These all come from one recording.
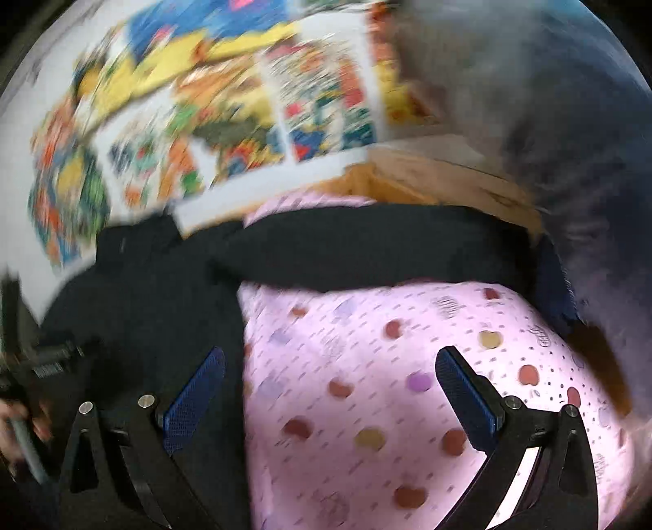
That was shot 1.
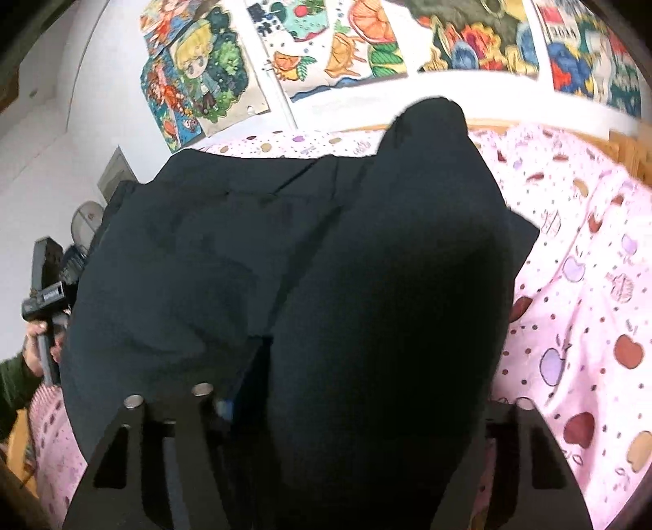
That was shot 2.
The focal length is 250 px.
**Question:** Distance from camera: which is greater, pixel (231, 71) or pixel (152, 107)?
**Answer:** Pixel (152, 107), by depth.

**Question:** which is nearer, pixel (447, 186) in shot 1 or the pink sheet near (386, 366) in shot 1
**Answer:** The pink sheet near (386, 366) in shot 1 is nearer.

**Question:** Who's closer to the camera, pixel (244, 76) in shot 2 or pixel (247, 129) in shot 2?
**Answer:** Pixel (244, 76) in shot 2, it seems.

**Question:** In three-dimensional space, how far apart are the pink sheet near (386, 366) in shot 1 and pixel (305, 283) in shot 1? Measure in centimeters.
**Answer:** Just about 13.0cm.

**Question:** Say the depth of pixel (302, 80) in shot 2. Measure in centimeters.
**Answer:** The camera is 39.7cm from pixel (302, 80) in shot 2.

